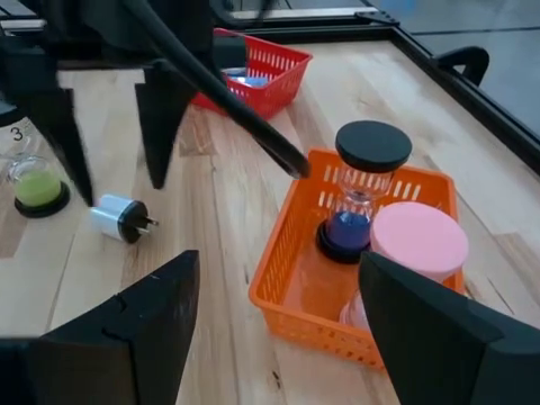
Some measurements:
**With respect to the TCP, which is closer, the black-capped hourglass at 358,186 or the pink-capped cylinder at 416,241?**
The pink-capped cylinder.

**Is the gap between the fingertips and the small white plug block at 119,217 smaller than 9.1 cm? (yes/no)**
No.

